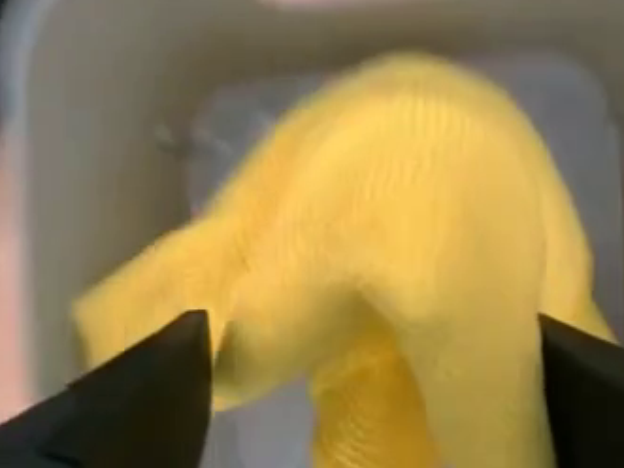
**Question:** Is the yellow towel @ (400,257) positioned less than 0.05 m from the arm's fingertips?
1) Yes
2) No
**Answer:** 1)

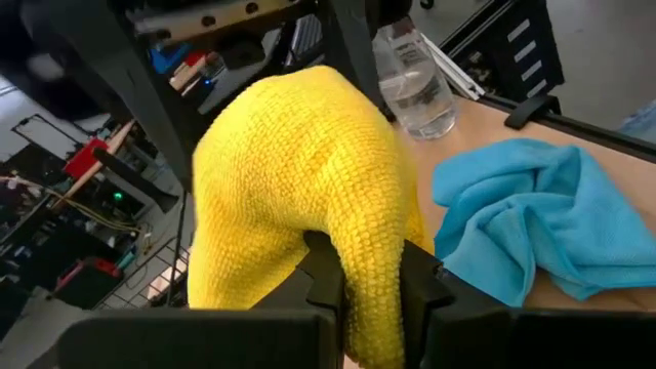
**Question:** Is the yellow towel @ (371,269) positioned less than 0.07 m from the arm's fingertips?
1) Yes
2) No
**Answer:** 1)

